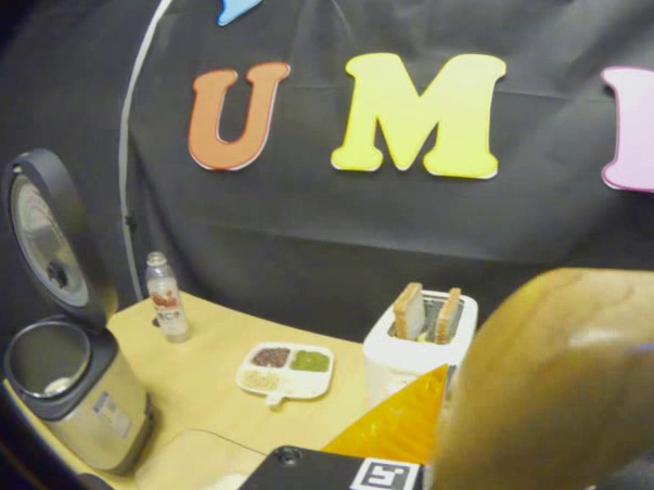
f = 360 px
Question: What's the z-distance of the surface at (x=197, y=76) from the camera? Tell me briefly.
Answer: Looks like 0.825 meters.

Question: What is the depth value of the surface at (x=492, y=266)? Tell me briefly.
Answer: Close to 0.626 meters.

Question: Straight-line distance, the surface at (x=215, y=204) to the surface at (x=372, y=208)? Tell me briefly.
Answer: About 0.414 meters apart.

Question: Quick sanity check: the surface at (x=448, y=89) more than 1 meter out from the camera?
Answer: No.

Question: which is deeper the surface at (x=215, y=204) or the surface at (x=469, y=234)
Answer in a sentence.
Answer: The surface at (x=215, y=204) is the farther one.

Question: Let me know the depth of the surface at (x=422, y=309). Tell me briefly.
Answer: Approximately 0.471 meters.

